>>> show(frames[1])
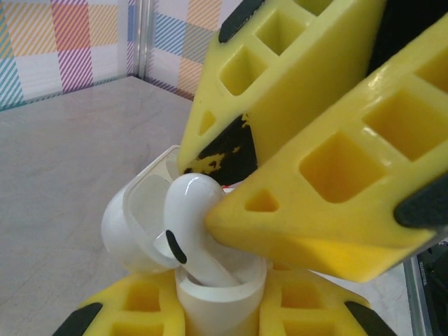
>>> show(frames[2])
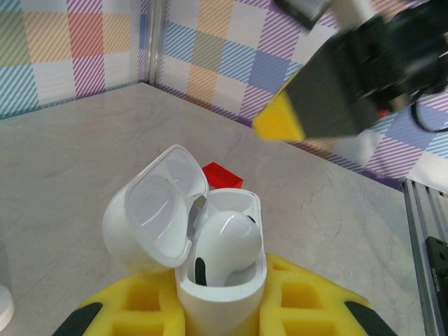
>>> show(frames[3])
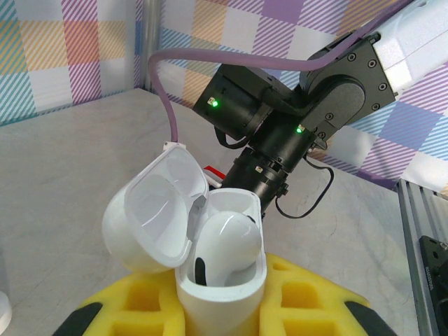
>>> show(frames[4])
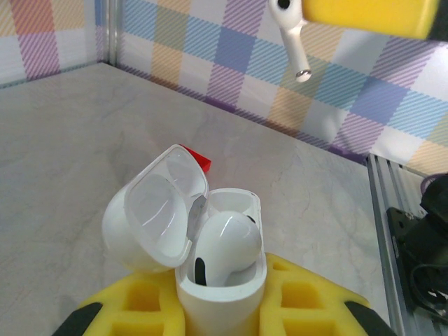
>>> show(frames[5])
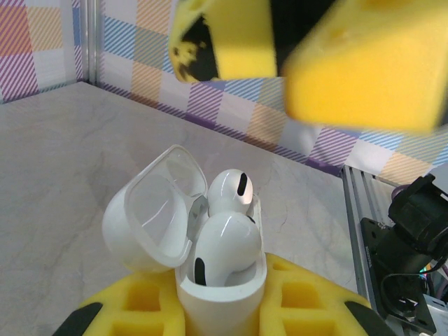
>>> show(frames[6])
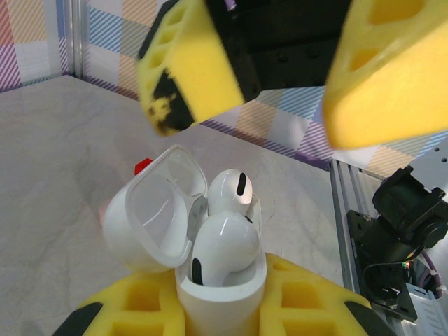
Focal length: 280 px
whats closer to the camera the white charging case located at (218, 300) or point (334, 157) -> white charging case located at (218, 300)
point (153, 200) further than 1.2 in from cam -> Yes.
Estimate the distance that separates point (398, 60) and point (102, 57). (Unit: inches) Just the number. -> 32.4
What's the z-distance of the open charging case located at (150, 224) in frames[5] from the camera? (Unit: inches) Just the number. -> 2.4
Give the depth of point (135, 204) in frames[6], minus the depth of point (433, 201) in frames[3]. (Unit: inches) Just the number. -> -20.7
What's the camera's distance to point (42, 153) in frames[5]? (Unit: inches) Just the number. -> 17.8
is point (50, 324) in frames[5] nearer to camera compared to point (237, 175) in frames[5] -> No.
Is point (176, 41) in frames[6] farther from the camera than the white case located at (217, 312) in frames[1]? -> Yes.
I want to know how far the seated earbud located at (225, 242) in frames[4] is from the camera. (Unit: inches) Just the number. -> 2.4
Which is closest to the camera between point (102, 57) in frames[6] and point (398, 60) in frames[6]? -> point (398, 60) in frames[6]
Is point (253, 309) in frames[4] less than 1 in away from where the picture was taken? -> No.
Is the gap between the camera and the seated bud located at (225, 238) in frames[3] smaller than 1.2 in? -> No.
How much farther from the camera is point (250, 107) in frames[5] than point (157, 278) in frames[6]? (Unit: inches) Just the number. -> 25.1
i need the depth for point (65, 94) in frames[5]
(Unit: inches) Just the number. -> 25.2
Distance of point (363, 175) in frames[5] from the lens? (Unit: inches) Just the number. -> 26.6
